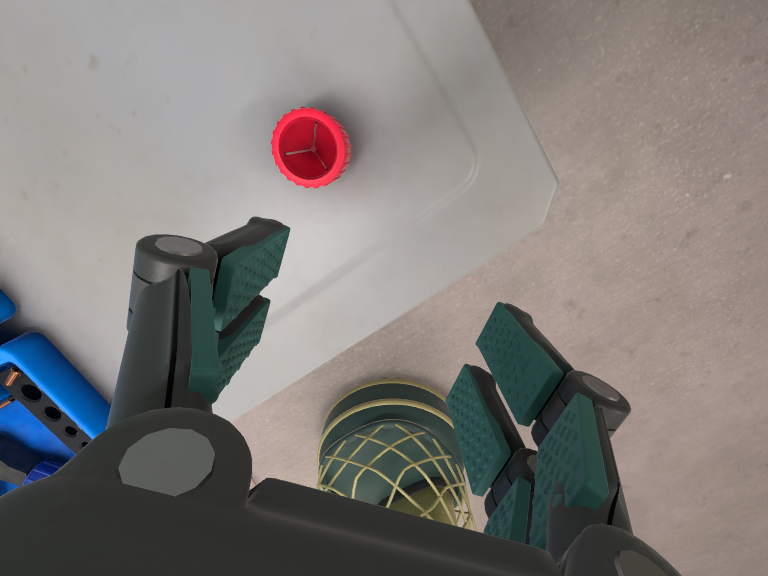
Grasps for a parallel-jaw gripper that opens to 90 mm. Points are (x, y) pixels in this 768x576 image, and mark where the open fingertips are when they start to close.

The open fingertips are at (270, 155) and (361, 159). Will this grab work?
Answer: Yes

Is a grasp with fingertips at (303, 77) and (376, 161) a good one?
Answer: No

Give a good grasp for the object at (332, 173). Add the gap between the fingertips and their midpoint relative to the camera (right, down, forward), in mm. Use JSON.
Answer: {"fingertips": [[312, 94], [319, 198]], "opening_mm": 75, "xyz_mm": [-53, -108, 270]}

